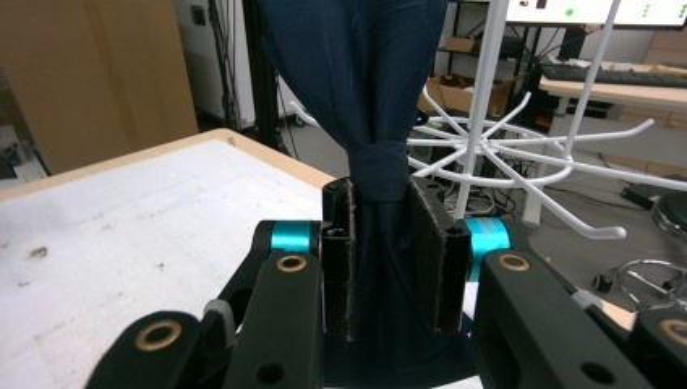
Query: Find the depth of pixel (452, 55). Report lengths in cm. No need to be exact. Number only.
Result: 317
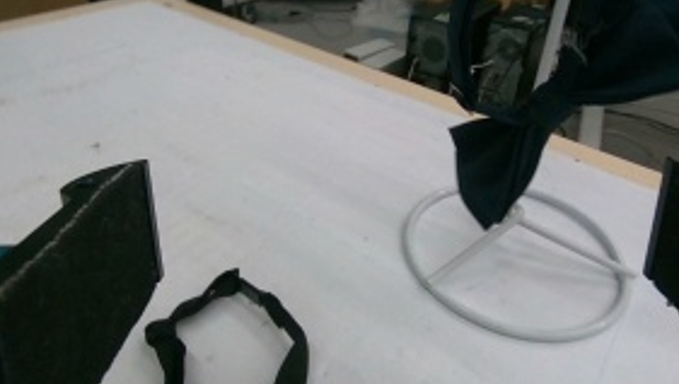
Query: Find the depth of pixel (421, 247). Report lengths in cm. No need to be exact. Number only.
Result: 33
